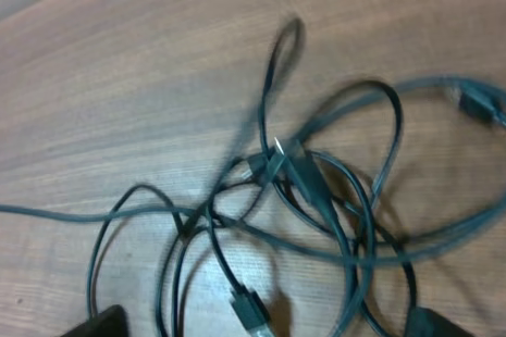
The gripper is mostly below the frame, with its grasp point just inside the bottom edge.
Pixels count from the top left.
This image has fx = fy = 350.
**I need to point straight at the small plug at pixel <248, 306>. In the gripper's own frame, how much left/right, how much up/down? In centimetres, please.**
left 1.2 cm, then down 4.8 cm

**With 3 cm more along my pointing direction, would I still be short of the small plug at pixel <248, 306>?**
yes

